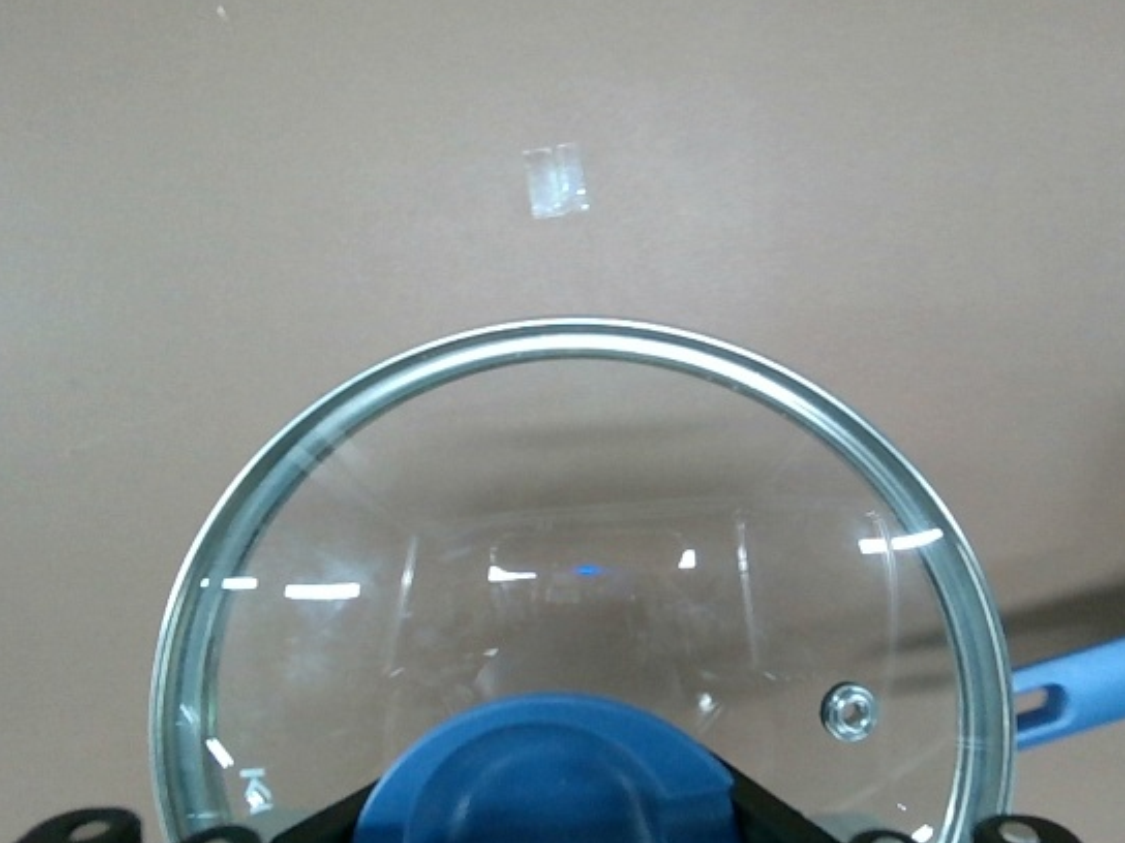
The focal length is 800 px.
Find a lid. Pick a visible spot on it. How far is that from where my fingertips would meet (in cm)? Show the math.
Where the fingertips would meet: pixel (578, 749), depth: about 16.4 cm
Lid: pixel (629, 511), depth: about 33.7 cm
Ahead = object depth - fingertip depth = 33.7 - 16.4 = 17.3 cm
Right of the fingertips: about 1.1 cm
Down from the fingertips: about -3.5 cm
Total distance = sqrt(ahead^2 + right^2 + down^2) = sqrt(17.3^2 + 1.1^2 + (-3.5)^2) = 17.7 cm
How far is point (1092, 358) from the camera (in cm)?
36.7
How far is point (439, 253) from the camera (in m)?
0.358
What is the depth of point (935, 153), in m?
0.355
